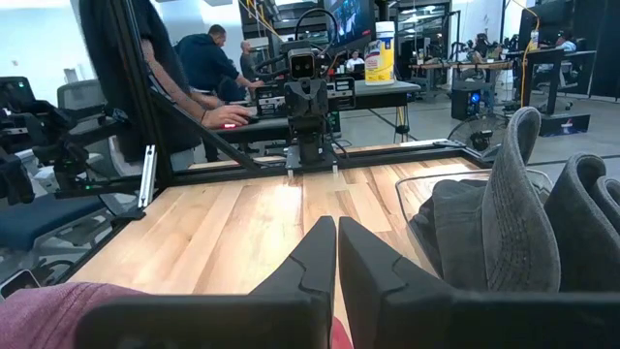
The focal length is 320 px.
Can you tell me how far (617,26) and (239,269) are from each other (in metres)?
6.098

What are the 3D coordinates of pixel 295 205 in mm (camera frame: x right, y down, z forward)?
(-22, 53, 604)

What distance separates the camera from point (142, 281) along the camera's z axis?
1.377 ft

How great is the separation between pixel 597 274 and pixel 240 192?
610mm

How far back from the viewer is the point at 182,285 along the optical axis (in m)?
0.404

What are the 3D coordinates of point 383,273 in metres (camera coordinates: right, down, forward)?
(0.016, 0.021, 0.067)

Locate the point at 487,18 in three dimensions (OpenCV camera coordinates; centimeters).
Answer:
(269.0, -235.9, 463.8)

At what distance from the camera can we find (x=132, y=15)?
0.663 meters

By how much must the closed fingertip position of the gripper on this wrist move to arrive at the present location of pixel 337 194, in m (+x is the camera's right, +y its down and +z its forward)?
(0.049, 0.016, 0.519)

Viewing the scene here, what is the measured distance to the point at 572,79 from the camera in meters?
4.646

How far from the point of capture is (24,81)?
662 millimetres

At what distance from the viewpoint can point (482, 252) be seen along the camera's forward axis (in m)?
0.229

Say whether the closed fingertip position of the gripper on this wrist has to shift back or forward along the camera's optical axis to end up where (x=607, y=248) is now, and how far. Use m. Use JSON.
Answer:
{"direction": "forward", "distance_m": 0.053}

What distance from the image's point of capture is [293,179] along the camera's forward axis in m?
0.734

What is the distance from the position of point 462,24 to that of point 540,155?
2626 millimetres

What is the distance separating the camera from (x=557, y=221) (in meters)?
0.192

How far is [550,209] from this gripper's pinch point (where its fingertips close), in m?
0.176

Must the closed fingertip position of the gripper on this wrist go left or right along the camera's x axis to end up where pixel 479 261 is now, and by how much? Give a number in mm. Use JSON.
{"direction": "right", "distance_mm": 116}

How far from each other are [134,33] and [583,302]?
0.815m

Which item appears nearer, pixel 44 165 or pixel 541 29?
pixel 44 165

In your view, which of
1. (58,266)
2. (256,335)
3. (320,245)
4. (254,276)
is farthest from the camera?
(58,266)

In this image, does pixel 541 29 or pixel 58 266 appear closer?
pixel 58 266

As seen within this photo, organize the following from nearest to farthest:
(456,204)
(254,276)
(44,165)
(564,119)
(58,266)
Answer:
(456,204)
(254,276)
(58,266)
(44,165)
(564,119)

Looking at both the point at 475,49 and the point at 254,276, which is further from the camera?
the point at 475,49

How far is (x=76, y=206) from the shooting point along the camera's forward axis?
158.0 cm

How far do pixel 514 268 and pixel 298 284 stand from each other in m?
0.183

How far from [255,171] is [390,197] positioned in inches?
13.56
